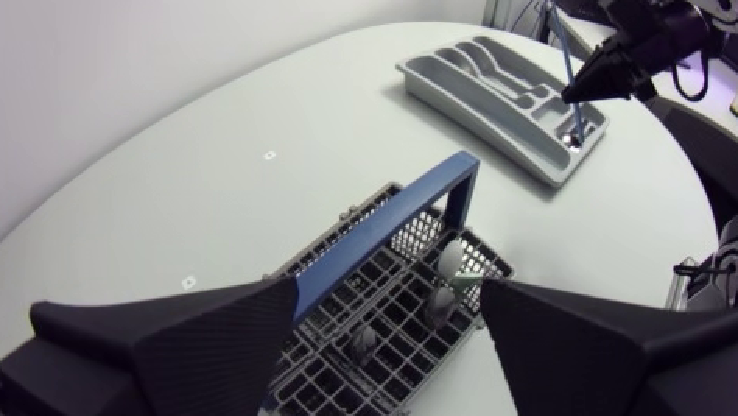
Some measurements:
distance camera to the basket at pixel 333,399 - 223 millimeters.
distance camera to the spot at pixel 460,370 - 341 millimeters.
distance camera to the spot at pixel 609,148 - 572 millimeters.
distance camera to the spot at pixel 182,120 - 601 millimeters.
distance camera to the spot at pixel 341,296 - 272 millimeters.
